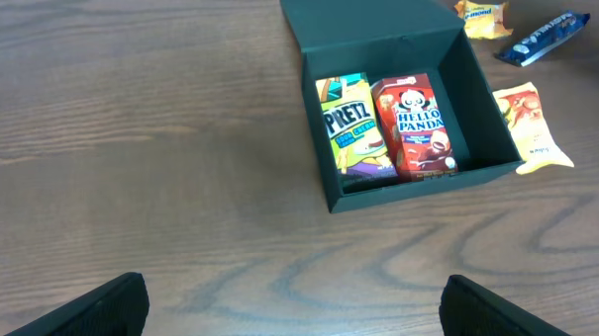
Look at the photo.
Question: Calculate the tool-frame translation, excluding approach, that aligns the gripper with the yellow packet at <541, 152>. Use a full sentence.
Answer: The in-plane displacement from the gripper axis to the yellow packet at <541, 152> amounts to 30 cm right and 7 cm down.

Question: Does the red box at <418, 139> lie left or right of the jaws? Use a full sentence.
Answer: Relative to the end effector, the red box at <418, 139> falls on the right.

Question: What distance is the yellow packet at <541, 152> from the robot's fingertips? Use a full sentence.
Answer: The straight-line distance between the gripper tips and the yellow packet at <541, 152> is 42 cm.

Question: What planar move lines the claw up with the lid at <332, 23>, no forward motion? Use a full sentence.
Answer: Aiming the tool tip at the lid at <332, 23> without moving forward requires 5 cm right and 7 cm up.

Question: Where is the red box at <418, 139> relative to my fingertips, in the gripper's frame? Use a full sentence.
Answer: The TCP reaches the red box at <418, 139> after a tool-frame translation of 14 cm right, 5 cm down and 28 cm forward.

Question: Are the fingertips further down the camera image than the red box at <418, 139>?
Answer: Yes.

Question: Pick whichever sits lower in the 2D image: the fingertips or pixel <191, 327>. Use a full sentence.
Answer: In the 2D image, pixel <191, 327> appears lower than the fingertips.

